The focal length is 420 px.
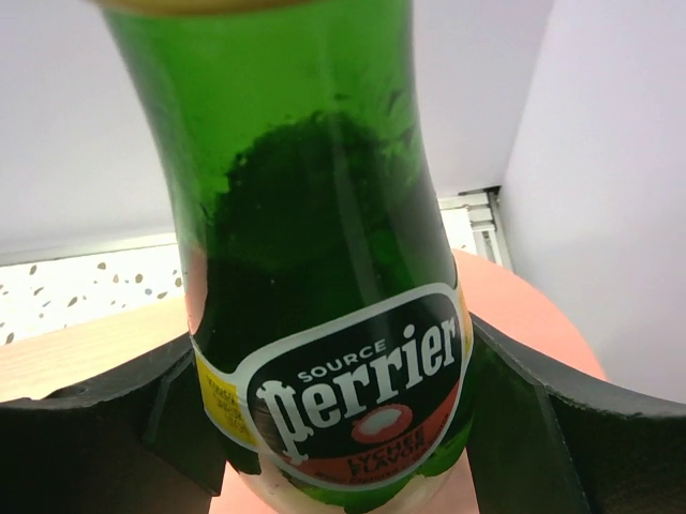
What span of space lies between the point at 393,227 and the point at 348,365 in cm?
2.7

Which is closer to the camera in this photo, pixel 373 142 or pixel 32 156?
pixel 373 142

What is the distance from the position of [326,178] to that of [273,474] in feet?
0.215

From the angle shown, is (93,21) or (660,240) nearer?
(660,240)

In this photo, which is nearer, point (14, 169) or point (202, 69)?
point (202, 69)

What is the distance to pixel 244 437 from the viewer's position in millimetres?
88

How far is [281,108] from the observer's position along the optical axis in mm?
64

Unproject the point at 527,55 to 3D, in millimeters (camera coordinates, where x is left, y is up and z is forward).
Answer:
(-193, 229, 458)

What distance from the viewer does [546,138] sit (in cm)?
47.9

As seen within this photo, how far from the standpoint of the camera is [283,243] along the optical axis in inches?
2.86

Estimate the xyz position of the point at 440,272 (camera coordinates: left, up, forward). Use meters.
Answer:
(-0.018, -0.002, 0.088)

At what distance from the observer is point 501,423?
9.4 centimetres

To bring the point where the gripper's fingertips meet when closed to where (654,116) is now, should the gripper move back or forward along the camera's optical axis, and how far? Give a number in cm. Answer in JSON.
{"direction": "forward", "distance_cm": 13.8}

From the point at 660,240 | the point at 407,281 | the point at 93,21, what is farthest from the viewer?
the point at 93,21

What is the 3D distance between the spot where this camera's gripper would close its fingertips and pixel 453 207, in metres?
0.542

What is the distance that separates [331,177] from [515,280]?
15.5 centimetres

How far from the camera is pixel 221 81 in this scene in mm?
62

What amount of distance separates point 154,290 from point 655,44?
656 mm

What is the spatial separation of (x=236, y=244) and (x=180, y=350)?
0.041 meters

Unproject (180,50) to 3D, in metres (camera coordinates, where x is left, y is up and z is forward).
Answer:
(0.025, 0.031, 0.061)

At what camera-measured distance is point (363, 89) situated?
0.067m

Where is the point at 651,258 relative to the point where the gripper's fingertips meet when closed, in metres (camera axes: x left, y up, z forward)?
(-0.225, 0.022, 0.161)

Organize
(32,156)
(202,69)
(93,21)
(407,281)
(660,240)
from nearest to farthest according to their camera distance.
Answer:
(202,69)
(407,281)
(660,240)
(93,21)
(32,156)

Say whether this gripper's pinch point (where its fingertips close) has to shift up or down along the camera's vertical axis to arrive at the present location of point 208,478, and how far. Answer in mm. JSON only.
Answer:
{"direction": "down", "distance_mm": 37}

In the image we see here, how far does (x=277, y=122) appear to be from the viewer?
0.212ft

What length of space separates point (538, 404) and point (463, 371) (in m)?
0.026

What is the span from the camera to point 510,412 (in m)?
0.087
